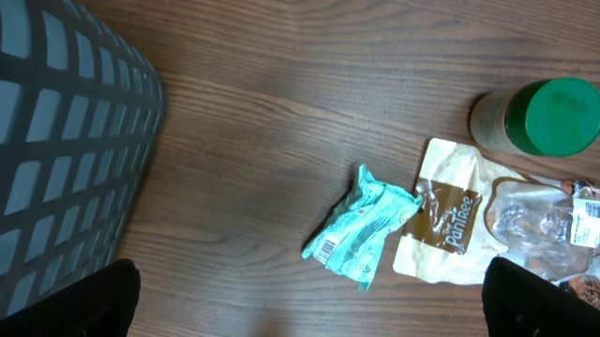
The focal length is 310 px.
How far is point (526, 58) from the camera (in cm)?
32.2
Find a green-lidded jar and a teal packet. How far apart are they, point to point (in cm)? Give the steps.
Green-lidded jar: at (536, 120), depth ≈ 24.8 cm
Teal packet: at (378, 207), depth ≈ 30.7 cm
Offset across the image ≈ 14.0 cm
Depth offset = 30.7 − 24.8 = 5.9 cm
Distance = √(offset across the image² + depth offset²) = √(14.0² + 5.9²) = 15.2 cm
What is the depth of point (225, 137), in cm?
32.9
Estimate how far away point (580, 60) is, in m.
0.323
